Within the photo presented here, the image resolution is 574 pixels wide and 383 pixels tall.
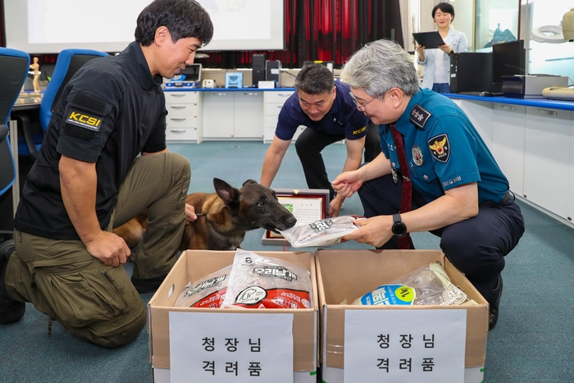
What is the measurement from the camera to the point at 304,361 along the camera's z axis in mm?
1125

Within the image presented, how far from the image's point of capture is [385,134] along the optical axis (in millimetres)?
1777

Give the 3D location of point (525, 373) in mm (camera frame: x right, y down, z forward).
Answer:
(695, 531, 1427)

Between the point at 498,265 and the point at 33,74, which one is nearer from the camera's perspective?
the point at 498,265

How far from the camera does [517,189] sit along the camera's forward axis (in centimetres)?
363

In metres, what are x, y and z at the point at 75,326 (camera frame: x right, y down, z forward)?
(-0.66, 0.42, 1.54)

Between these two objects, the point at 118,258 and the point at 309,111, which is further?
the point at 309,111

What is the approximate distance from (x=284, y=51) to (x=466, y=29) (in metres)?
3.11

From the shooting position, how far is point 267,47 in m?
7.98

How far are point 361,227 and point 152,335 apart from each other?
67cm

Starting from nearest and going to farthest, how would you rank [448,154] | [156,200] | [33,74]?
[448,154] → [156,200] → [33,74]

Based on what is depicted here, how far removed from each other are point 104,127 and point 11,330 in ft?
2.92

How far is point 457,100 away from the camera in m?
4.70

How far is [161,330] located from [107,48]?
7.94 metres

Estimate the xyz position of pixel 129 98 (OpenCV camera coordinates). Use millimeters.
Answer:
(-479, -285, 1491)

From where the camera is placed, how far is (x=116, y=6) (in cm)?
797

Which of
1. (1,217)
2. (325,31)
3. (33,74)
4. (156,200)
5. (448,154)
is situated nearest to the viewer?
(448,154)

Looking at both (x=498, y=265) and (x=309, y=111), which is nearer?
(x=498, y=265)

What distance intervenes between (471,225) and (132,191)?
1.18 metres

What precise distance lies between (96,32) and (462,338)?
835 cm

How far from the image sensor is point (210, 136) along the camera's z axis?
7875 mm

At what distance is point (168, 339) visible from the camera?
112 centimetres

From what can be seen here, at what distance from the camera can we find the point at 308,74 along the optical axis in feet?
8.09
